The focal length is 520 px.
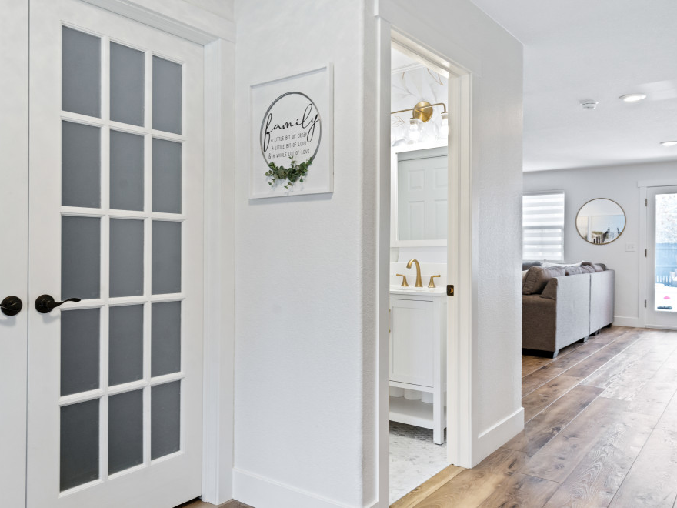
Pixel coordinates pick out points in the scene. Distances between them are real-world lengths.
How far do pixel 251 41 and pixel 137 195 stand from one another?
840mm

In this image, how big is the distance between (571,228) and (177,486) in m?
7.43

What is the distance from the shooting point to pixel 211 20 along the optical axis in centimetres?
220

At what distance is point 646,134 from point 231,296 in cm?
520

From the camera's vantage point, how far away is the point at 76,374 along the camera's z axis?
184 cm

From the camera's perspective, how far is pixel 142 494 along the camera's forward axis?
2017 millimetres

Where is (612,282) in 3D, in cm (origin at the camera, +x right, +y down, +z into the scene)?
(397, 41, 758)

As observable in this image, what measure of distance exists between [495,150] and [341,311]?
1.46 m

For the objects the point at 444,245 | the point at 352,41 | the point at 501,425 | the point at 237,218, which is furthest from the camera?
the point at 444,245

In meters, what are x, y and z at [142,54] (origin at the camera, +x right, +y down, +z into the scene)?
(-0.76, -0.77, 2.02)

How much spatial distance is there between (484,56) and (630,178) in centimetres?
600

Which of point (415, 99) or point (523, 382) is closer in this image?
point (415, 99)

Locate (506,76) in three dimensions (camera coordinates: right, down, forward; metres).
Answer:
(0.96, -1.02, 3.00)

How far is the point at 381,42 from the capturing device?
1984 millimetres

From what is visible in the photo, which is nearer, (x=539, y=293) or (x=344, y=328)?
(x=344, y=328)

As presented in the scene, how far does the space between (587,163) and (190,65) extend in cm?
684

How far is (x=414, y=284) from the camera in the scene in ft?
11.5

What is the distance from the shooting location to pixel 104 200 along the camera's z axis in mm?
1903

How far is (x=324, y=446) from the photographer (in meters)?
2.01

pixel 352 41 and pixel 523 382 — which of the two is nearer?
pixel 352 41

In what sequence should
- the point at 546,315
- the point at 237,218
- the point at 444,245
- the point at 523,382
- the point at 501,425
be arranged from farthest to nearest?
1. the point at 546,315
2. the point at 523,382
3. the point at 444,245
4. the point at 501,425
5. the point at 237,218

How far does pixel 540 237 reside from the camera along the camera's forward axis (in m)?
8.28

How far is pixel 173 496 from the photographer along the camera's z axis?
2.12m
